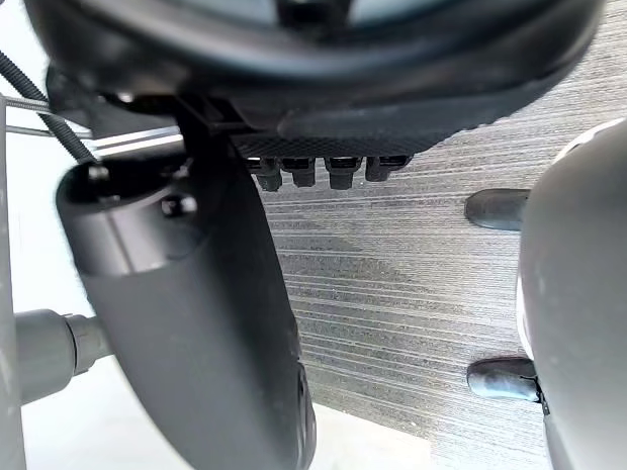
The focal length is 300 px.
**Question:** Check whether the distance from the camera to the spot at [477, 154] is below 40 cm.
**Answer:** no

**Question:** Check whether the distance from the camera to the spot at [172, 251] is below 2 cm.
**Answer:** no

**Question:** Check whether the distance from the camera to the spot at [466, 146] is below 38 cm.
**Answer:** no

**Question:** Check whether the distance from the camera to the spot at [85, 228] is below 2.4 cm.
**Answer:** no

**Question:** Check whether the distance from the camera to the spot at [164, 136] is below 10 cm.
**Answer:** yes

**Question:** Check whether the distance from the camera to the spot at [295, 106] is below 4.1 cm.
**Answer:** no

